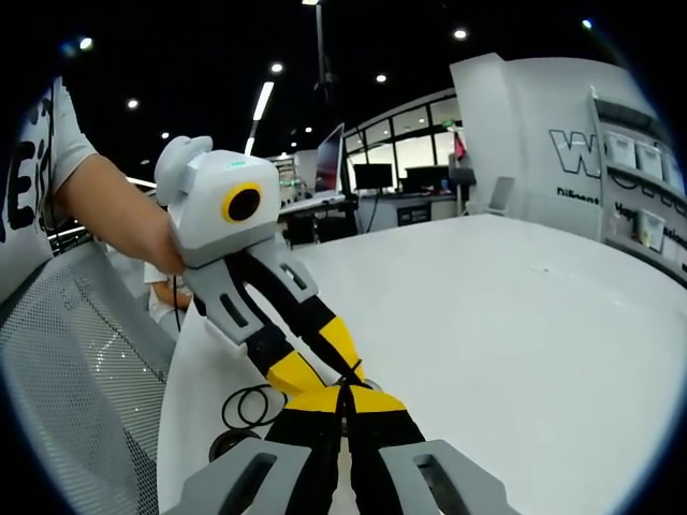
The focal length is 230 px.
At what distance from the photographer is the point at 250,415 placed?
0.461 feet

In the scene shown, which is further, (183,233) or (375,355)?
(375,355)

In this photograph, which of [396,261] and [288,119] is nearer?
[396,261]

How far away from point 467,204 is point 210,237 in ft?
7.940

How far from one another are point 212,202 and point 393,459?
140 mm

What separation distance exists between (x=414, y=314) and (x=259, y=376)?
0.584 ft

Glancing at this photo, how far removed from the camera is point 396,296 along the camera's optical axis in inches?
11.61

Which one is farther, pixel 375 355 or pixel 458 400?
pixel 375 355

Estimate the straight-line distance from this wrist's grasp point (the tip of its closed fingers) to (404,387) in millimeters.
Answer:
59

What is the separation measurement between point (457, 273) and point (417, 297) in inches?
4.42

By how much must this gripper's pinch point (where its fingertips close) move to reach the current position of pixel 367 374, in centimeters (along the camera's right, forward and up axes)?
(1.5, 5.0, -2.2)

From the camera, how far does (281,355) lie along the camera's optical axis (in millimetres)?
120

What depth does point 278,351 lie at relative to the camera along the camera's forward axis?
0.121 meters

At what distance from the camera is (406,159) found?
3.463 m

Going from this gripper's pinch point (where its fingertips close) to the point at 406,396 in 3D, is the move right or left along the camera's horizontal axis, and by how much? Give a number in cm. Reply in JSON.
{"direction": "right", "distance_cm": 4.2}

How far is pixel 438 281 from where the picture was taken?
1.049 ft

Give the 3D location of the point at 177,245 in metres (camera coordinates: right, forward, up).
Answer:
(-0.111, 0.121, 0.019)

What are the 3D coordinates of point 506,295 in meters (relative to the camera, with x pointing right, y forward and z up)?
(0.221, 0.254, -0.029)

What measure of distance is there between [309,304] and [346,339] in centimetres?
3.4

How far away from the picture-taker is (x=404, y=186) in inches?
88.11

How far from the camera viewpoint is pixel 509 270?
323 mm

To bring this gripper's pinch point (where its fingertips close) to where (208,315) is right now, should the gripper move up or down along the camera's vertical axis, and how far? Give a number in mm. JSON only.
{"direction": "up", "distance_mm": 37}

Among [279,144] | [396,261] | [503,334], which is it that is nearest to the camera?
[503,334]

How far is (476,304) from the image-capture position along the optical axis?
0.819 feet

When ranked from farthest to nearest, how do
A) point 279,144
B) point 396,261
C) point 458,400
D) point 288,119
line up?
point 279,144, point 288,119, point 396,261, point 458,400

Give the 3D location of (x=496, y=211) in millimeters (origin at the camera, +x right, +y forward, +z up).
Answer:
(1341, 1635, 553)

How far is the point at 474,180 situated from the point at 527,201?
2.166 ft
